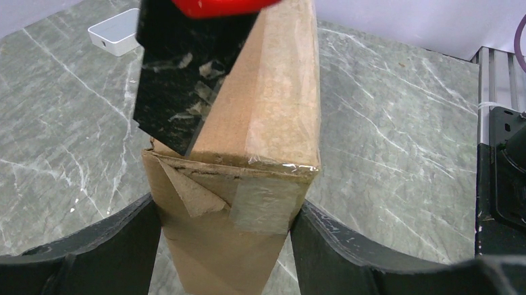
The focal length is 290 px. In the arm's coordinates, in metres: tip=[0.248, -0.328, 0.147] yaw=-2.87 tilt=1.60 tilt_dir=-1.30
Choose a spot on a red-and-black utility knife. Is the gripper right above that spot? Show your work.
Red-and-black utility knife: at (192, 31)
Spot straight below the gripper: (227, 197)
Error right in the picture ≈ -0.006 m
Error up in the picture ≈ -0.032 m (measured parallel to the ground, though from here the point appears above the landing spot)
Picture right, in the arm's axes = (cos(yaw), sin(yaw)) = (cos(-2.87), sin(-2.87)) = (-0.963, -0.268)
Picture up, in the arm's axes = (-sin(yaw), cos(yaw)) = (0.268, -0.963)
Move = error right × picture right + error up × picture up = -0.006 × (-0.963, -0.268) + (-0.032) × (0.268, -0.963) = (-0.003, 0.032) m
Target = tip + move = (0.248, -0.328) + (-0.003, 0.032) = (0.245, -0.296) m
Distance to move = √((-0.003)² + 0.032²) = 0.032 m
Lined up (within 0.02 m)? 0.032 ≥ 0.02, so no
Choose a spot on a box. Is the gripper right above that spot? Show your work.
Box: at (228, 191)
Spot straight below the gripper: (227, 197)
Error right in the picture ≈ 0.001 m
Error up in the picture ≈ -0.022 m (measured parallel to the ground, though from here the point appears above the landing spot)
Picture right, in the arm's axes = (cos(yaw), sin(yaw)) = (cos(-2.87), sin(-2.87)) = (-0.963, -0.268)
Picture up, in the arm's axes = (-sin(yaw), cos(yaw)) = (0.268, -0.963)
Move = error right × picture right + error up × picture up = 0.001 × (-0.963, -0.268) + (-0.022) × (0.268, -0.963) = (-0.007, 0.021) m
Target = tip + move = (0.248, -0.328) + (-0.007, 0.021) = (0.241, -0.307) m
Distance to move = √((-0.007)² + 0.021²) = 0.022 m
Lined up (within 0.02 m)? 0.022 ≥ 0.02, so no
